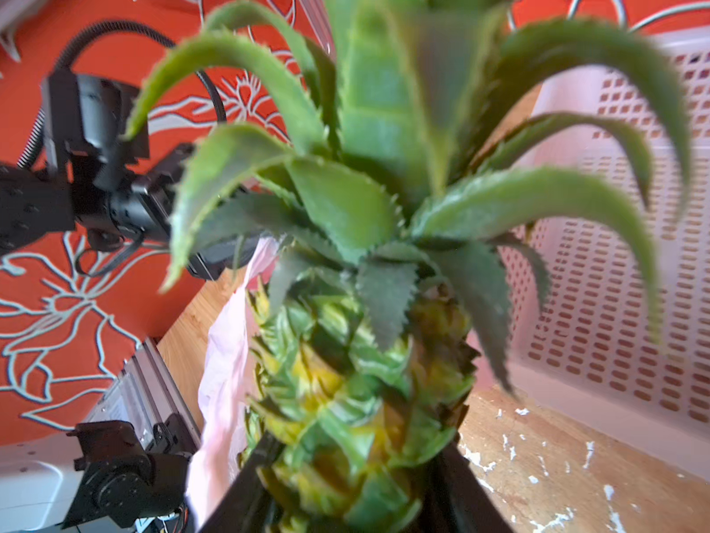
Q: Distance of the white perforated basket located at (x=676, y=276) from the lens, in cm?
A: 27.8 centimeters
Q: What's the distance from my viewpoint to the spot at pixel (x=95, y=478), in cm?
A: 30.1 centimeters
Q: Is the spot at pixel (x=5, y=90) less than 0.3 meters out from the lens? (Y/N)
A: N
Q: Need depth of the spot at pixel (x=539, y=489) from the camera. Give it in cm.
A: 25.7 centimeters
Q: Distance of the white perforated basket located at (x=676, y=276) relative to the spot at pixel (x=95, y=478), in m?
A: 0.590 meters
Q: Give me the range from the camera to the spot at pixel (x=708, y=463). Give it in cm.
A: 22.4 centimeters
